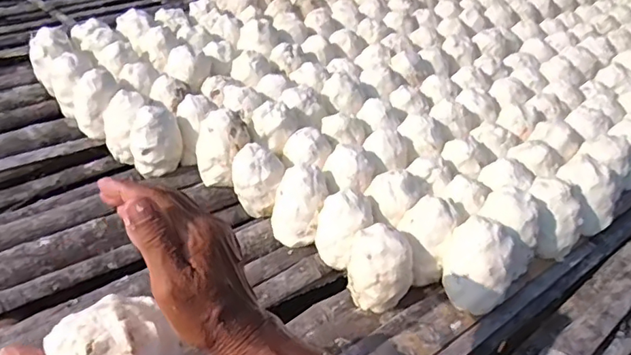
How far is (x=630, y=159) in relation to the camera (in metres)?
0.790

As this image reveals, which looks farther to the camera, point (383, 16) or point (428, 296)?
point (383, 16)

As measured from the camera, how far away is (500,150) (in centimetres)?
84.3

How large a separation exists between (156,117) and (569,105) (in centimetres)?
68.7

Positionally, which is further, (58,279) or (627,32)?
(627,32)

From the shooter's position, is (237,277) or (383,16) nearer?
(237,277)

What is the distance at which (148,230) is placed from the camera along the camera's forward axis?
1.112 feet

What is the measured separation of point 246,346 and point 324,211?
0.388m

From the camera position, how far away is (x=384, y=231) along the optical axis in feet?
2.159

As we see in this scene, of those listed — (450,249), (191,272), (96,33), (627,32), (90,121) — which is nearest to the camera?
(191,272)

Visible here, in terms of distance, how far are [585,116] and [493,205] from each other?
288 mm

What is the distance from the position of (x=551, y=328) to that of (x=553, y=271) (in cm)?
7.5

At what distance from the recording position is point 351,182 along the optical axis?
76.7cm

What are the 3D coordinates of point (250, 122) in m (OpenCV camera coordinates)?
(-0.103, -0.086, 0.847)

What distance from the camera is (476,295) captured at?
63.6cm

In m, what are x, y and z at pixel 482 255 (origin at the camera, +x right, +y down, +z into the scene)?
(0.197, 0.092, 0.634)

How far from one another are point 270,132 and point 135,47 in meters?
0.375

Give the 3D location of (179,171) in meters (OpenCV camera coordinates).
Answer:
(-0.219, -0.010, 0.867)

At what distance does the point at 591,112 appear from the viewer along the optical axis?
866mm

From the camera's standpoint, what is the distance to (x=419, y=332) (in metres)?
0.636

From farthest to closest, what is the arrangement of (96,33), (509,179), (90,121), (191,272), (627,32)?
(627,32)
(96,33)
(90,121)
(509,179)
(191,272)

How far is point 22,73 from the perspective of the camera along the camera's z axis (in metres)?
1.054

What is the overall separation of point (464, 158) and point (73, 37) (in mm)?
765
